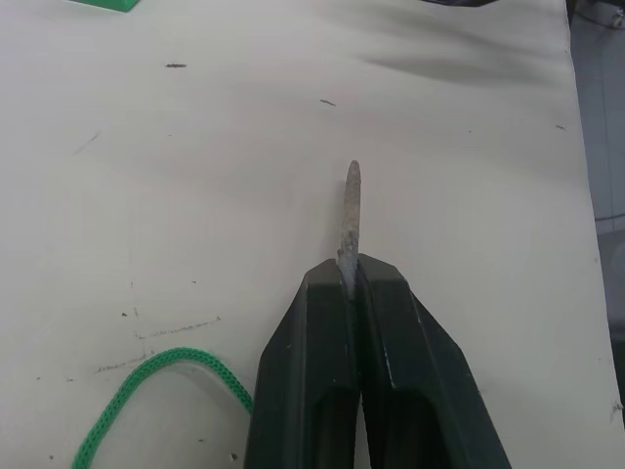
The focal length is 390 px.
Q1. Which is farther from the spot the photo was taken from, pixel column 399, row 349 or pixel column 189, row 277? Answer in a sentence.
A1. Of pixel column 399, row 349 and pixel column 189, row 277, the camera is farther from pixel column 189, row 277.

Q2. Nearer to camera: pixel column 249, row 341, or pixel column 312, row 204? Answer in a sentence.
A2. Of the two, pixel column 249, row 341 and pixel column 312, row 204, the one nearest the camera is pixel column 249, row 341.

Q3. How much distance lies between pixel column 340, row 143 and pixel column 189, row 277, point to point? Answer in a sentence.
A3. The segment joining pixel column 340, row 143 and pixel column 189, row 277 has a length of 7.0 cm.

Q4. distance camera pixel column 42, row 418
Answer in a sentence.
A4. From the lens, pixel column 42, row 418 is about 8.2 cm away.

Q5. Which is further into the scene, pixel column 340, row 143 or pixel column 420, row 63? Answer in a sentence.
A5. Seen from the camera, of pixel column 340, row 143 and pixel column 420, row 63 the further one is pixel column 420, row 63.

